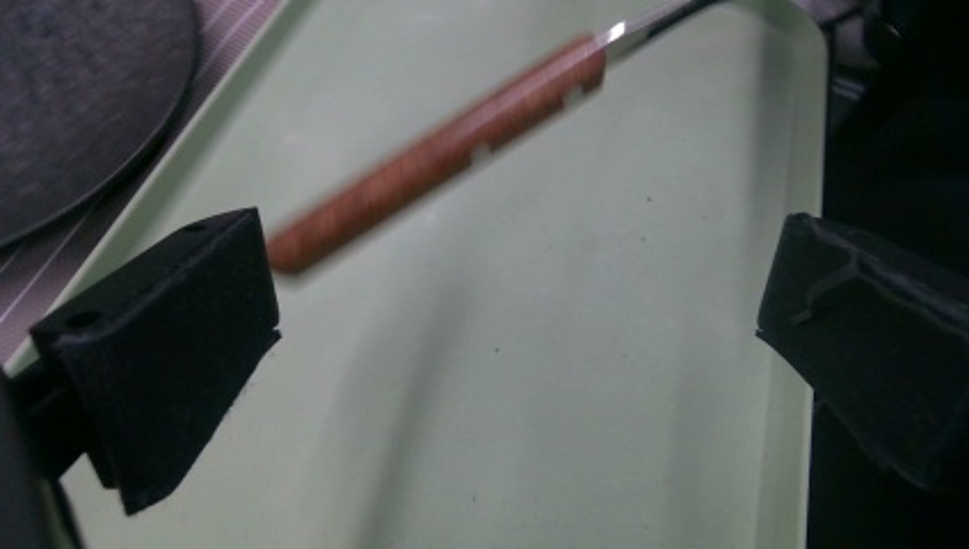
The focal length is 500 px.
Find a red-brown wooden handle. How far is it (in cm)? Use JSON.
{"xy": [563, 76], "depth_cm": 12.0}
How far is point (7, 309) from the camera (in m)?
0.179
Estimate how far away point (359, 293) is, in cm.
19.4
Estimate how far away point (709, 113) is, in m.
0.251
